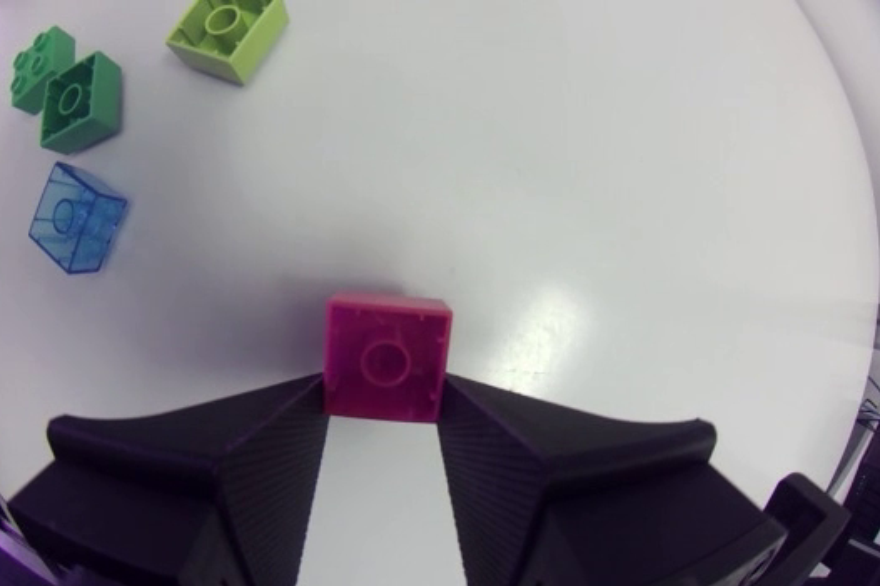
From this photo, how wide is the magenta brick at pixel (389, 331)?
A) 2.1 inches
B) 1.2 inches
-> B)
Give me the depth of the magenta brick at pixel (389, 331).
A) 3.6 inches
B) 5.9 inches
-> A)
